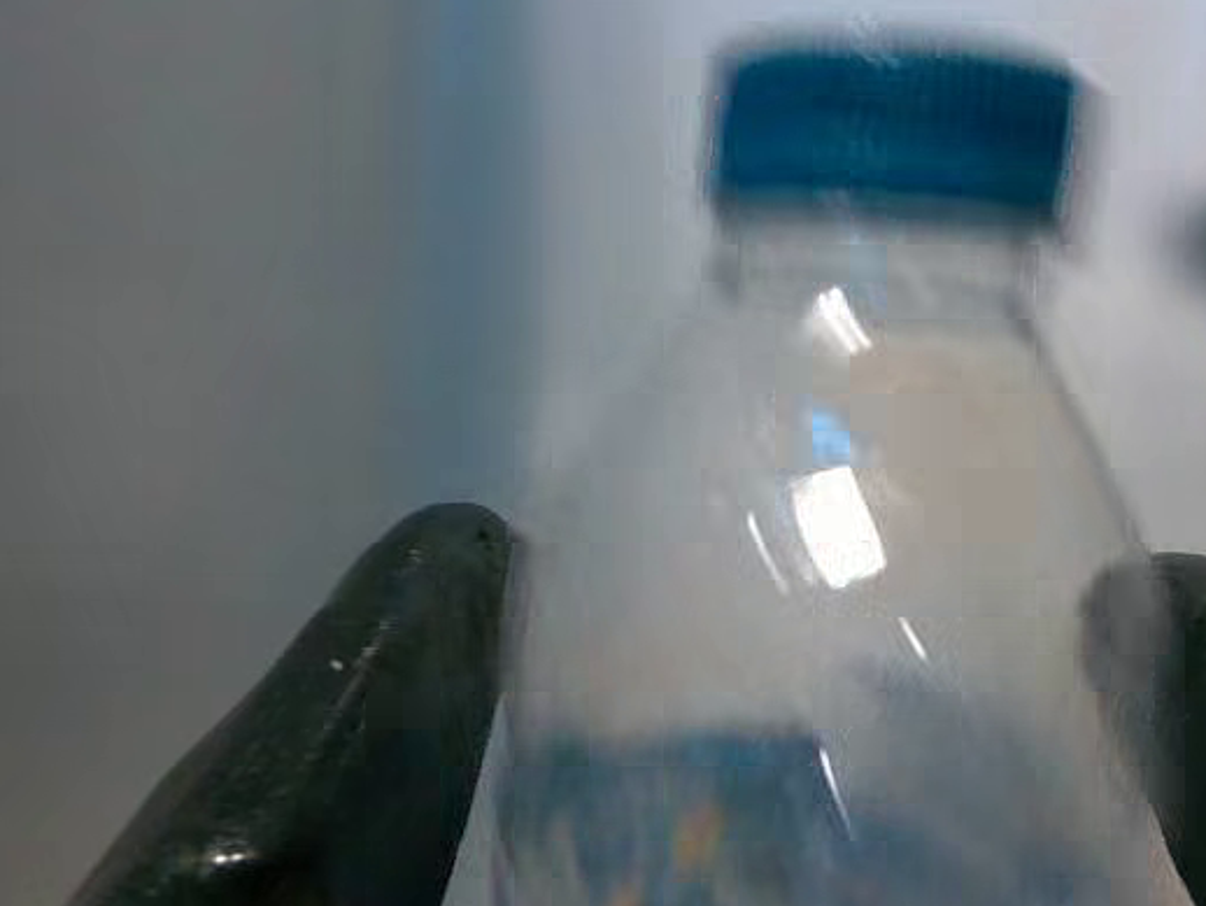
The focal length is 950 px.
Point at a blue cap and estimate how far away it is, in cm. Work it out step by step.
Location: (911, 122)
Edges: (890, 202), (898, 47)
Size in the image = sqrt((898 - 890)**2 + (202 - 47)**2) = 155 px
Real size ~ 1.2 cm
Depth = focal length * real size / size in the image = 950 * 1.2 / 155 = 7.4 cm
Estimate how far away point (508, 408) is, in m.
0.125
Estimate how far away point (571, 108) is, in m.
0.117
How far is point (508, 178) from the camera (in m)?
0.122
